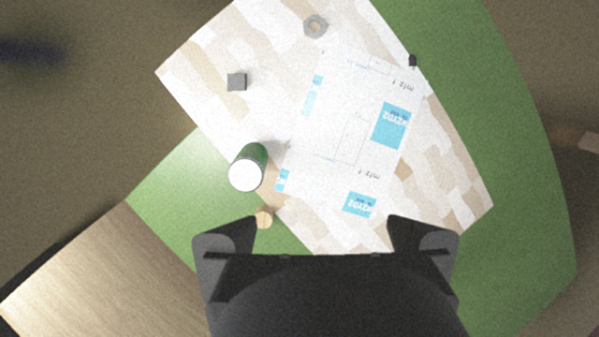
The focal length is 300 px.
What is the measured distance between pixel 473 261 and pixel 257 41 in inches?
27.52

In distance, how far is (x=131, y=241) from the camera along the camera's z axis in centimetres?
58.6

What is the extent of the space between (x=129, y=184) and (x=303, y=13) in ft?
4.478

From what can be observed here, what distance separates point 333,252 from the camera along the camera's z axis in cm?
60.9

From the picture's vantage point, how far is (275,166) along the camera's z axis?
0.556 metres

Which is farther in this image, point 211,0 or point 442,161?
point 211,0

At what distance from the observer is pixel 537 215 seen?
62.9cm

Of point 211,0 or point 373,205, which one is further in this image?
point 211,0

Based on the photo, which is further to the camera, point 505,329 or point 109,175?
point 109,175

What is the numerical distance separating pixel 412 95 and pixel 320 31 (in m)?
0.210

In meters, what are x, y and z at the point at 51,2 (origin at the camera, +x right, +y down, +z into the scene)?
(-1.436, -0.960, 1.134)

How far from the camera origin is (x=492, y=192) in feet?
1.968

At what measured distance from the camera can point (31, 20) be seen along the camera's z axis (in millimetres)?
1143

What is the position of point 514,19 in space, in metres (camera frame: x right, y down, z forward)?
(1.259, -0.875, 1.303)

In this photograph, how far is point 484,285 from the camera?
67.2cm

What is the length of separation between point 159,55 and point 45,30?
83.7 cm

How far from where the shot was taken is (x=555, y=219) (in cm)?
63.9
